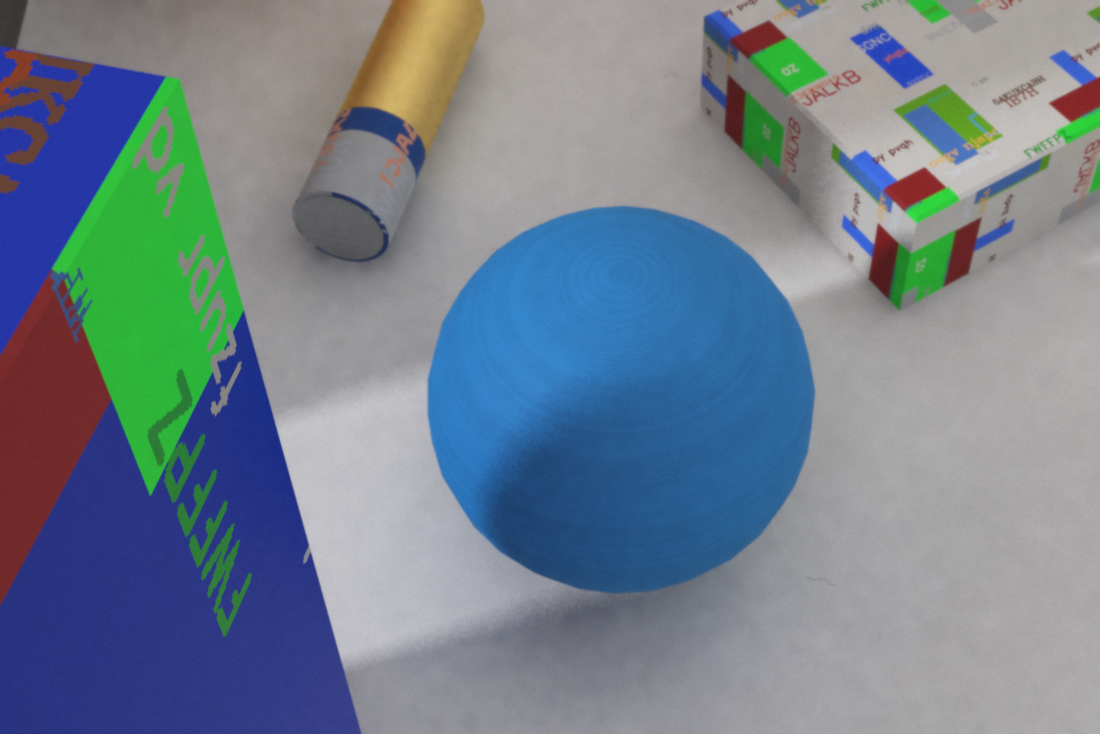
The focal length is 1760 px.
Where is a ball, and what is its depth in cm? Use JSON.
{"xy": [620, 400], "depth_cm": 27.2}
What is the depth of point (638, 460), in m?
0.27
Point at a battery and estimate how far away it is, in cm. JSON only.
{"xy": [386, 127], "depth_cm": 36.7}
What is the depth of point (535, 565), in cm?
29.4
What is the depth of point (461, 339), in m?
0.29
